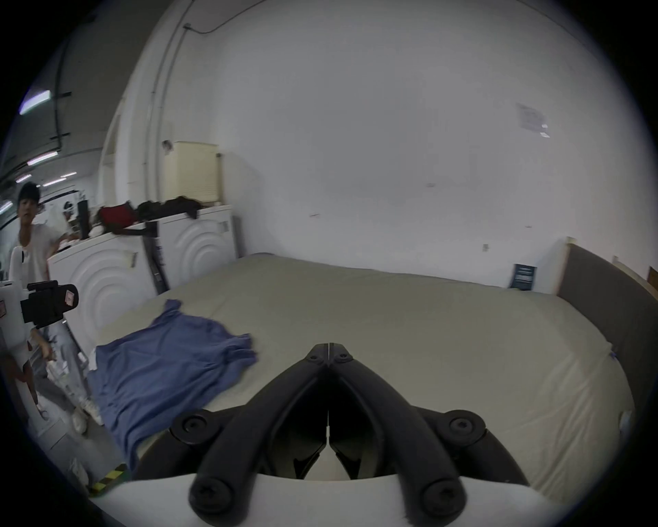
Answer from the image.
distance camera the spot at 452,332
Give it in cm.

48.9

distance camera the spot at 271,182
Give it in cm.

115.8

distance camera the spot at 436,259
Give it in cm.

92.9

distance camera the spot at 405,327
Give it in cm.

53.5

distance camera the spot at 257,289
Give it in cm.

76.5

distance camera the spot at 376,392
Give it in cm.

6.3

Would you say the spot at 377,229 sits under 70 cm away from the camera?

No.

